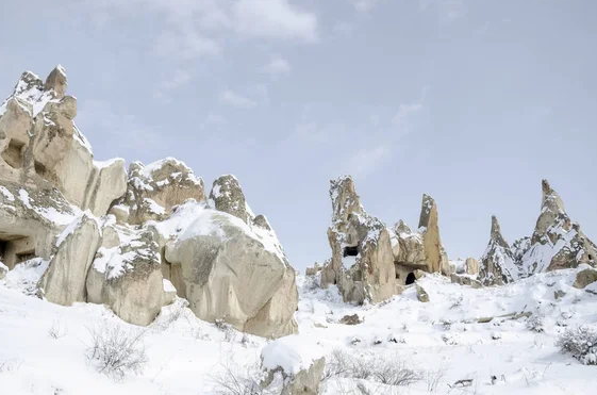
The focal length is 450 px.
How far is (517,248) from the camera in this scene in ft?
131

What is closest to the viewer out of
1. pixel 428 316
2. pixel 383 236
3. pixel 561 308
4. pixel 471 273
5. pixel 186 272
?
pixel 186 272

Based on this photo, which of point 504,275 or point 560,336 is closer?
point 560,336

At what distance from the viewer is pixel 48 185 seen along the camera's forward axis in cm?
1466

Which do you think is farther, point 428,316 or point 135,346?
point 428,316

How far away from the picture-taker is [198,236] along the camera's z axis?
46.7 ft

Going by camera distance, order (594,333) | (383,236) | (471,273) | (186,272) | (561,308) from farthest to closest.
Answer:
(471,273)
(383,236)
(561,308)
(186,272)
(594,333)

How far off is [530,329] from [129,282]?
47.9ft

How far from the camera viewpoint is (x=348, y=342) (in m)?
18.6

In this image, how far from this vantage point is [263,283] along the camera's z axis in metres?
14.3

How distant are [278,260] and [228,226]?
1.96m

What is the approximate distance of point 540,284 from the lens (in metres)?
22.4

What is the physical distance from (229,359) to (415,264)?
30.9 m

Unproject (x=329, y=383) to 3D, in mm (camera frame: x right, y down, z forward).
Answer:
(446, 2694, 6471)

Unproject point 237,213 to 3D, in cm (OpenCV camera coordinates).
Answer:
(-221, 58, 1630)

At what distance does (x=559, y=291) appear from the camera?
66.1 ft

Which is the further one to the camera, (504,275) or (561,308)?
(504,275)

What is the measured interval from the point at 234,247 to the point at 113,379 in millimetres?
8942

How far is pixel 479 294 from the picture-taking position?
2544 cm

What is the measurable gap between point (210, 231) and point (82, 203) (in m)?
5.95

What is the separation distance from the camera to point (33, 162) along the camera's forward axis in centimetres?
1457

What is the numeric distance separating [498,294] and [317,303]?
10.9 meters

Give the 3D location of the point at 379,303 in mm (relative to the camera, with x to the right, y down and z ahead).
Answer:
(5005, 6593, 27758)
